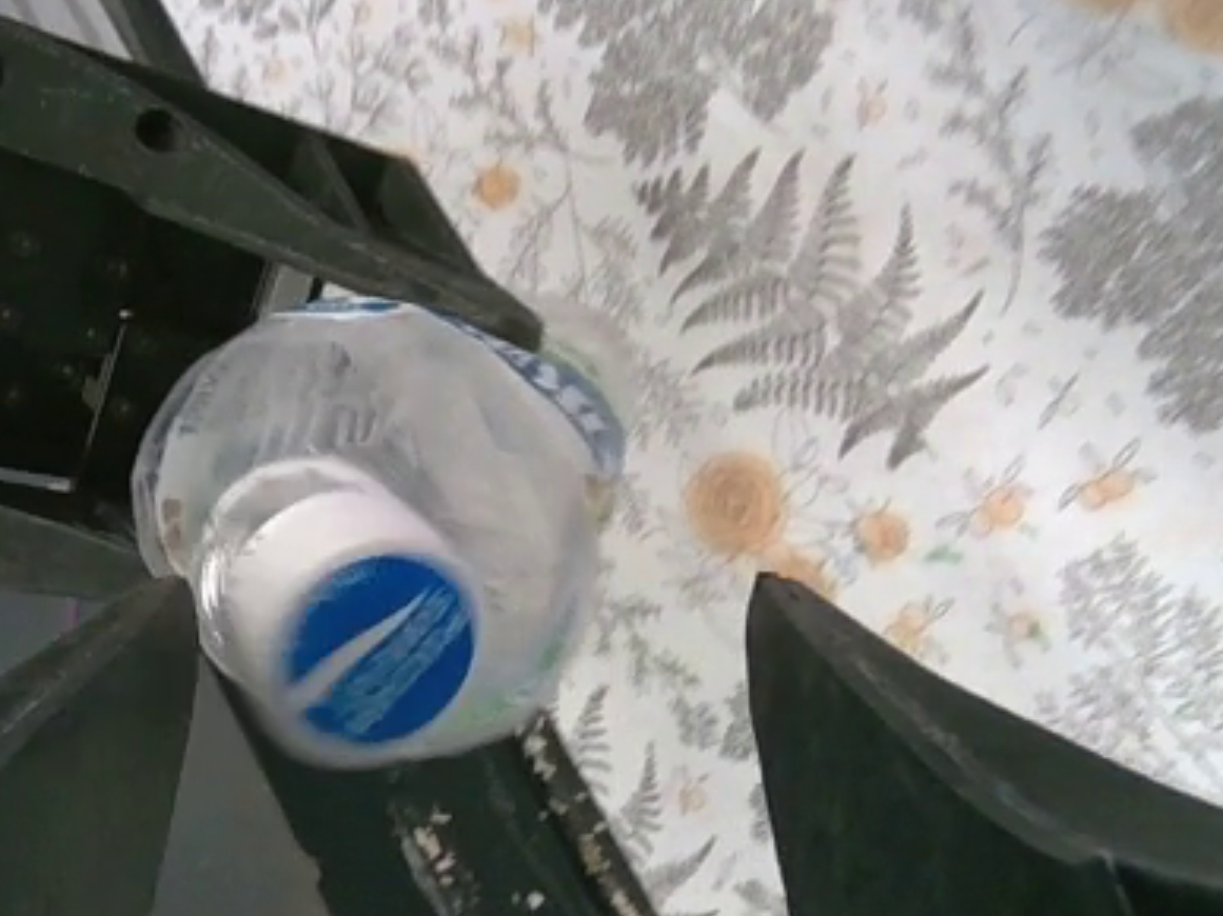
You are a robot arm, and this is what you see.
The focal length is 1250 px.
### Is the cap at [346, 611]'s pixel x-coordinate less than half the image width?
yes

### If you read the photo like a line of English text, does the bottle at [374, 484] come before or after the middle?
before

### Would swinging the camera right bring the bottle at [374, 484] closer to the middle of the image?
no

